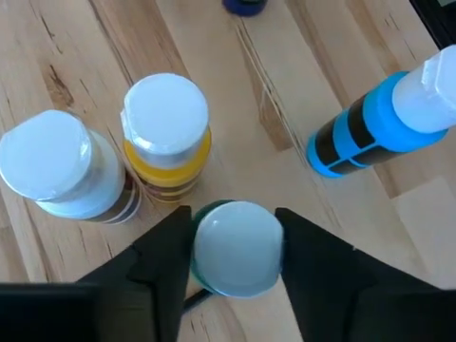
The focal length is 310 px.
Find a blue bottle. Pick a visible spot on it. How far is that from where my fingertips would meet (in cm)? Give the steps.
Where the fingertips would meet: pixel (235, 227), depth ≈ 11.0 cm
Blue bottle: pixel (398, 120), depth ≈ 12.5 cm
Ahead = object depth − fingertip depth = 12.5 − 11.0 = 1.5 cm
Right of the fingertips ≈ 6.8 cm
Down from the fingertips ≈ -4.1 cm
Total distance = √(ahead² + right² + down²) = √(1.5² + 6.8² + (-4.1)²) = 8.1 cm
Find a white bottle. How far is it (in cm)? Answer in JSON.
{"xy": [60, 166], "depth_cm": 8.7}
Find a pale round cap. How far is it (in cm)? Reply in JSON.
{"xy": [450, 91], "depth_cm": 10.5}
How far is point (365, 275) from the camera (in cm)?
6.1
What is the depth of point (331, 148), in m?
0.172
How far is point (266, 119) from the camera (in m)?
0.204
